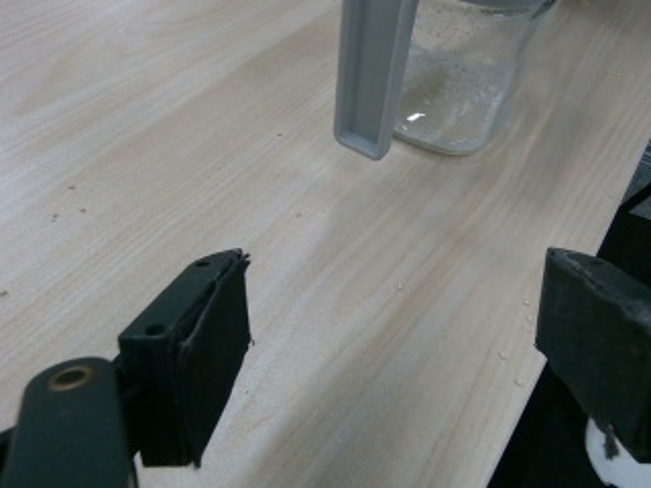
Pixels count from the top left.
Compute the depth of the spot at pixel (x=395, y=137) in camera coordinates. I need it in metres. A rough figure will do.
Around 0.20 meters.

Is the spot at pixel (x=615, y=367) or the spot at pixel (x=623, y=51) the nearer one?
The spot at pixel (x=615, y=367) sits closer.

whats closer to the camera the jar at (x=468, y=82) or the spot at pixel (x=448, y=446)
The spot at pixel (x=448, y=446).

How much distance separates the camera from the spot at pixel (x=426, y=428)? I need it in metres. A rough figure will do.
Close to 0.13 meters.

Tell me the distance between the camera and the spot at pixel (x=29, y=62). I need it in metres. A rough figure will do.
Its depth is about 0.23 meters.

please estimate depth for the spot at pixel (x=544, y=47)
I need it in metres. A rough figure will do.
About 0.25 meters from the camera.

